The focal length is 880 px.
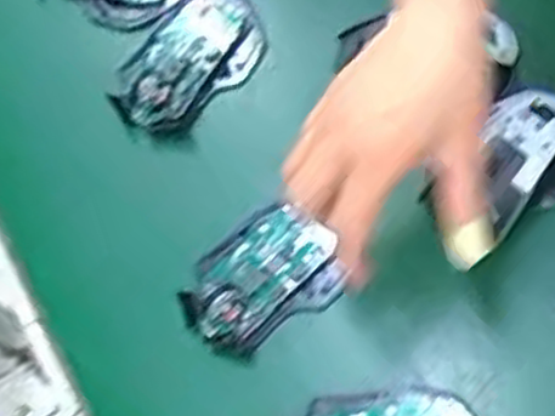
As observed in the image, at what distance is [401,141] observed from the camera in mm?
413

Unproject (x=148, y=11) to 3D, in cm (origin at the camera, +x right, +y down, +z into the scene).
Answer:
(-8.3, -13.3, 64.6)

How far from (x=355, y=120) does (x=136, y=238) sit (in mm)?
333

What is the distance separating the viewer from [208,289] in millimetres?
549

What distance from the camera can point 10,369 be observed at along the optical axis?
1.815 ft

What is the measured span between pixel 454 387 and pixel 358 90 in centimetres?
18.5

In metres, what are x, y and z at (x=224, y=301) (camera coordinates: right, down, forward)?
(-0.029, 0.054, 0.527)

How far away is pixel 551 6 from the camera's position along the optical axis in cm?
57.0

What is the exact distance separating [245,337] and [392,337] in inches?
3.54

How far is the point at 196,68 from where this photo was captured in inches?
24.10

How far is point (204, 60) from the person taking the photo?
61.5 centimetres

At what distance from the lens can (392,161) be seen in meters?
0.416

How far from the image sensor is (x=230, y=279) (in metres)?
0.545

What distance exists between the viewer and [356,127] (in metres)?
0.423

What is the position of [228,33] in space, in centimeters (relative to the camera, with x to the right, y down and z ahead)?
(-2.9, -11.6, 62.0)
